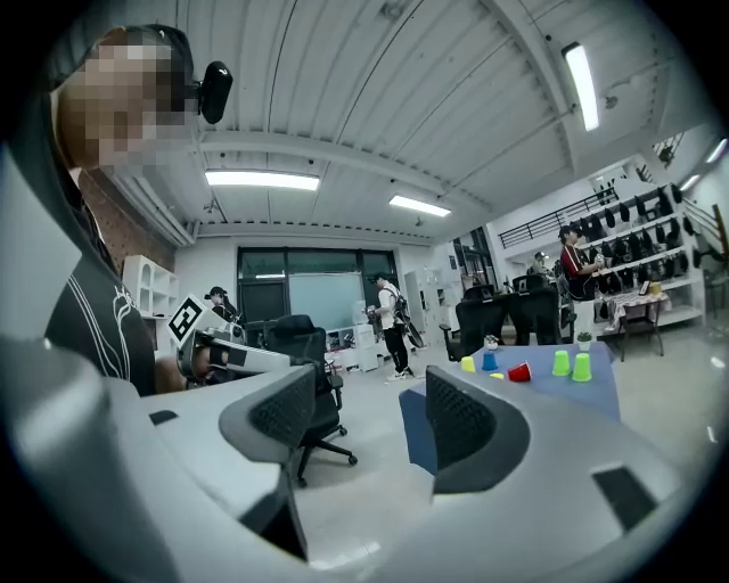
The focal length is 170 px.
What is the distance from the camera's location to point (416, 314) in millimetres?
3785

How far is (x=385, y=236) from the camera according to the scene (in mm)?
4066

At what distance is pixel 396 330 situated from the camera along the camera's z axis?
252.9 centimetres

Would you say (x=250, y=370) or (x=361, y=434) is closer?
(x=250, y=370)

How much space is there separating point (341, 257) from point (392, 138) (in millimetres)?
2763

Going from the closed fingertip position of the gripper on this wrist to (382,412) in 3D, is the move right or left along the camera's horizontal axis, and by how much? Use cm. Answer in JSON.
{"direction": "right", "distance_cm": 15.0}

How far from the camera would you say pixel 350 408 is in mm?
1791

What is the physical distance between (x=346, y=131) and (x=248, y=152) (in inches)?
43.35

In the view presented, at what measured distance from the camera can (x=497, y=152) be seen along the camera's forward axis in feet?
5.522

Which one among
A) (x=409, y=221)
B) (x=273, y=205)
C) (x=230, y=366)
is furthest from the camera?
(x=409, y=221)

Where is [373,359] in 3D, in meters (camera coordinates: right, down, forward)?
(0.075, 1.389, 3.074)

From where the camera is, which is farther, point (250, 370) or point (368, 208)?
point (368, 208)

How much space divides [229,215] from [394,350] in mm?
3521

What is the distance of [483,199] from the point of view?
9.534ft

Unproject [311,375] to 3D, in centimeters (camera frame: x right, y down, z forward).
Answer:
(-3.3, 5.1, 8.9)

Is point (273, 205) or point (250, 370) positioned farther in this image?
point (273, 205)

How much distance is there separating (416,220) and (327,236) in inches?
77.82

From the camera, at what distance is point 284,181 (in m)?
1.545

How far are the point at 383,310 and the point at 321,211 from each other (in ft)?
6.576

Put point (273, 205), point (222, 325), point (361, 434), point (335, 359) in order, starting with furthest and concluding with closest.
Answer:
point (335, 359)
point (273, 205)
point (361, 434)
point (222, 325)

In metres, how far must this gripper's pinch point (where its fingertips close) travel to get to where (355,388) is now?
2.661

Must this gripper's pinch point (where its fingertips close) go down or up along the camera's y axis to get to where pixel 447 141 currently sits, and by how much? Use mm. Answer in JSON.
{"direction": "up", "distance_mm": 1796}

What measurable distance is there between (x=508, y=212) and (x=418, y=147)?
102.95 inches

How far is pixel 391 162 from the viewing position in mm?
1885

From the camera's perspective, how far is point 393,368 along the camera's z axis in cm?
291.1

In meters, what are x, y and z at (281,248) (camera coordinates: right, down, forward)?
(-1.856, -0.781, 3.388)

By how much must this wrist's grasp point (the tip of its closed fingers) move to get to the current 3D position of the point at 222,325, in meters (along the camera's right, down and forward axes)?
(-0.213, 0.007, 0.102)
